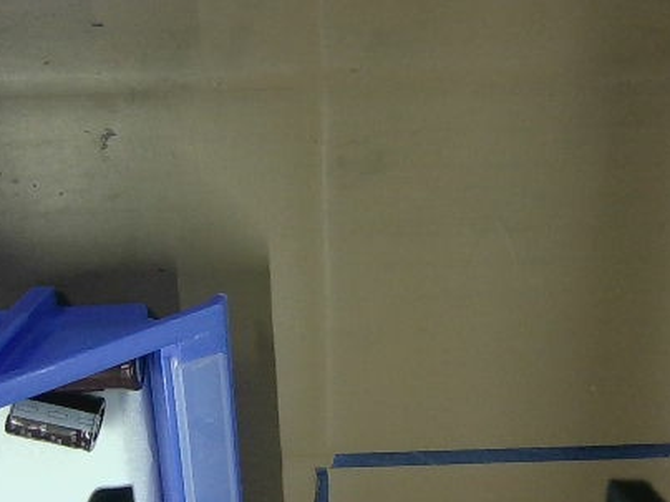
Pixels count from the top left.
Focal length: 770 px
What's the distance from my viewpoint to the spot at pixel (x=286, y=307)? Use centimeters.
The spot at pixel (x=286, y=307) appears at a camera distance of 46 cm.
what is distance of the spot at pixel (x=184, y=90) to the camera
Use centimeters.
Measured from the camera, the spot at pixel (x=184, y=90) is 42 cm away.
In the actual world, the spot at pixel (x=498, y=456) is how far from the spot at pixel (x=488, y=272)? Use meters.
Taking depth into account, the spot at pixel (x=498, y=456) and the spot at pixel (x=488, y=272) are 0.12 m apart.
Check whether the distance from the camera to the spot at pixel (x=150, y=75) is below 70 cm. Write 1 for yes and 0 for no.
1
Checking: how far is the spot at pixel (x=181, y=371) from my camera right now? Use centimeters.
Along the camera's viewing axis, the spot at pixel (x=181, y=371) is 37 cm out.
